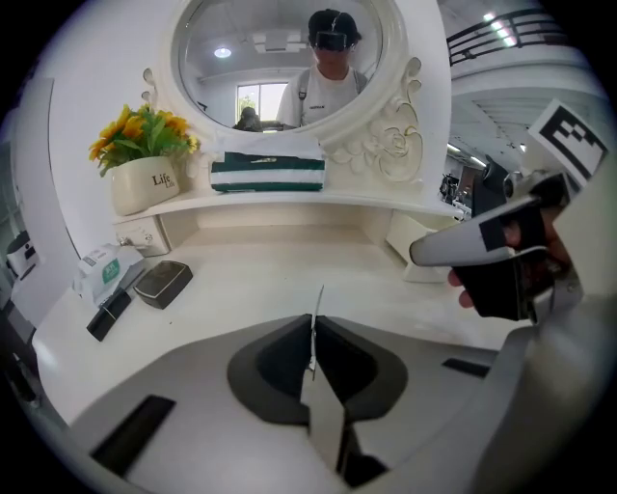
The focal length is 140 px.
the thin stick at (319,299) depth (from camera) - 150 mm
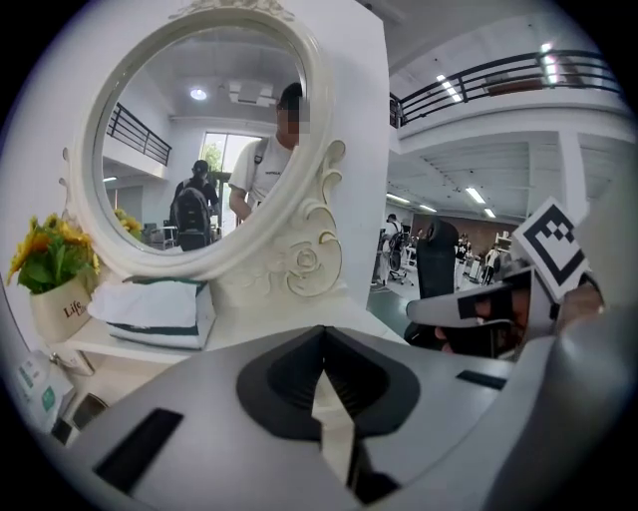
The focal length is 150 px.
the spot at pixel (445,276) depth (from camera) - 789 mm
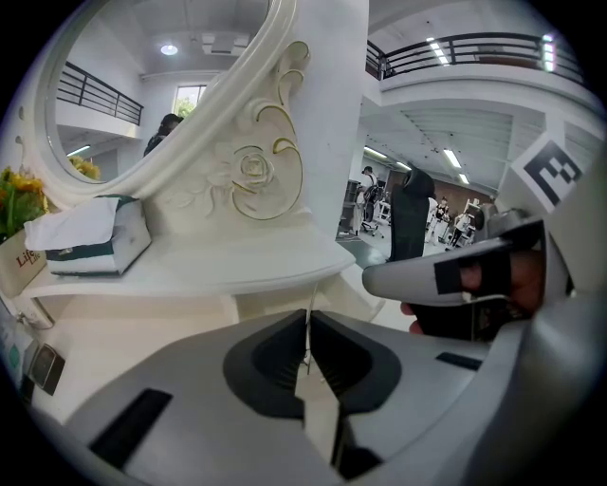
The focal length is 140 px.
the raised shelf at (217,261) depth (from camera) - 147 mm
